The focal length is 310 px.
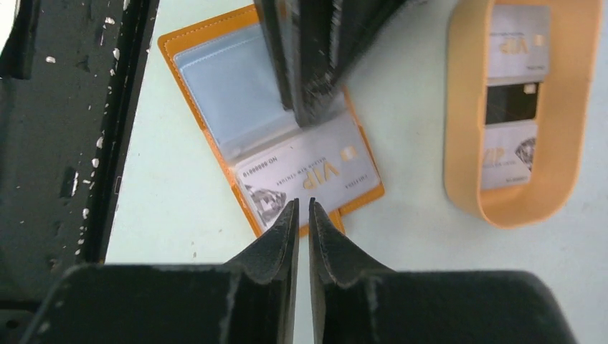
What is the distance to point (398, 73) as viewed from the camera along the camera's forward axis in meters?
0.23

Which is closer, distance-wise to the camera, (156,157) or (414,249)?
(156,157)

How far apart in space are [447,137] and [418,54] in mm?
70

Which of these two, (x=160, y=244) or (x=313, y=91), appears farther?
(x=160, y=244)

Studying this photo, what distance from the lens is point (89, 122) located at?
0.597 ft

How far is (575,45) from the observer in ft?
0.77

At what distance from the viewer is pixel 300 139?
0.696 ft

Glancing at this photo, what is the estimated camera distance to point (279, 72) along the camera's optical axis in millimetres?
187

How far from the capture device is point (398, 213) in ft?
0.86

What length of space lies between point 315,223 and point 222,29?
13.9cm

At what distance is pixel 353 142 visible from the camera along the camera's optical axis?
0.732 feet

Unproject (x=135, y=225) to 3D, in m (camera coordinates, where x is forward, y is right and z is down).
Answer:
(0.205, -0.114, 0.035)

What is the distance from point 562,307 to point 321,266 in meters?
0.43

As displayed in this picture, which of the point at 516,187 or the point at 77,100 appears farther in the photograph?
the point at 516,187

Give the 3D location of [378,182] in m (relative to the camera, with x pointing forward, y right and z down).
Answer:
(0.235, 0.054, 0.008)

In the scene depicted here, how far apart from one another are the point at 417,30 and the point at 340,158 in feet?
0.37

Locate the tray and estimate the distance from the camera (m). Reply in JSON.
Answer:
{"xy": [462, 143], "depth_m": 0.231}

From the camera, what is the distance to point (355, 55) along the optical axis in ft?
0.53
